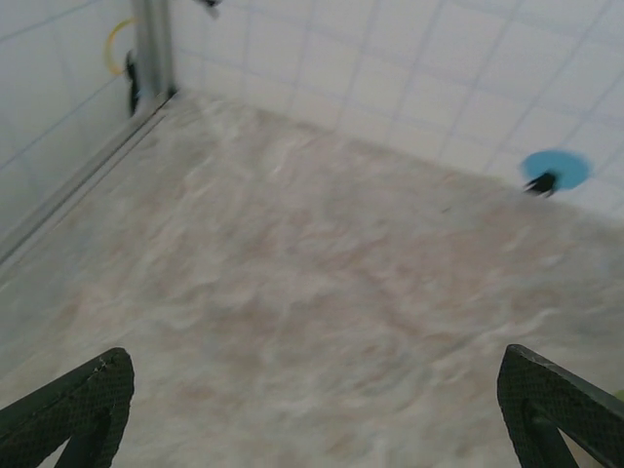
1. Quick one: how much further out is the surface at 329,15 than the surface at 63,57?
6.9 centimeters
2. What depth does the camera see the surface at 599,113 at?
46.0 centimeters
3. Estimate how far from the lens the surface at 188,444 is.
25.7 centimeters
